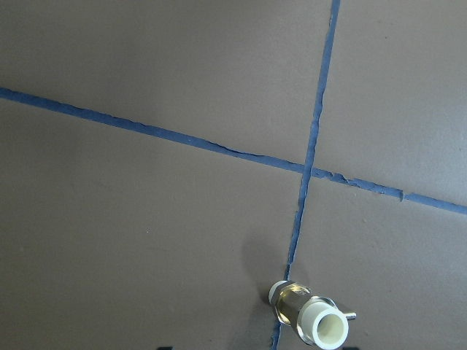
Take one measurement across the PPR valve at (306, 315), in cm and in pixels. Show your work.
Actual size ~ 3.5 cm
Endpoints: (297, 334), (316, 296)
Apparent size = sqrt((316 - 297)**2 + (334 - 296)**2) = 42 px
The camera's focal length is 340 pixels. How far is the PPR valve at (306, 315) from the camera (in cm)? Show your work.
Distance = focal length * actual size / apparent size = 340 * 3.5 / 42 = 28.3 cm
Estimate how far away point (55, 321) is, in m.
0.312
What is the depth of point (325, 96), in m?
0.394
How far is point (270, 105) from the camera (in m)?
0.377
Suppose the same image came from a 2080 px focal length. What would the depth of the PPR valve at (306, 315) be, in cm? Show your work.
Distance = focal length * actual size / apparent size = 2080 * 3.5 / 42 = 173.3 cm
